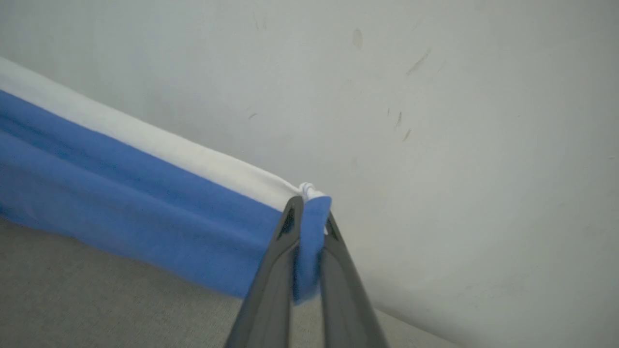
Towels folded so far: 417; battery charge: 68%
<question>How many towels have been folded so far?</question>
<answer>So far, 417 towels have been folded.</answer>
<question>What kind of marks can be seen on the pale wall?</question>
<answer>Small dark scuffs and streaks</answer>
<question>Between the spot at pixel x=318, y=60 and the spot at pixel x=364, y=156, how much farther out is the latter? Report lengths in millimeters. Digits only.</question>
<answer>49</answer>
<question>Of the two, the spot at pixel x=574, y=148 and the spot at pixel x=551, y=13, which one is farther back?</question>
<answer>spot at pixel x=574, y=148</answer>
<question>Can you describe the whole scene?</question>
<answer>A length of blue fabric with a white band along its top stretches in from the left, and its end is held between two dark gripper fingers. Behind it is a pale wall with a few scuff marks, and a plain grey-brown surface lies below.</answer>
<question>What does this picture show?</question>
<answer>A dark gripper is pinching the end of a blue and white piece of fabric in front of a pale, scuffed wall.</answer>
<question>Next, the distance between the spot at pixel x=574, y=148 and the spot at pixel x=72, y=24. Report lengths in millimeters. Digits only.</question>
<answer>605</answer>
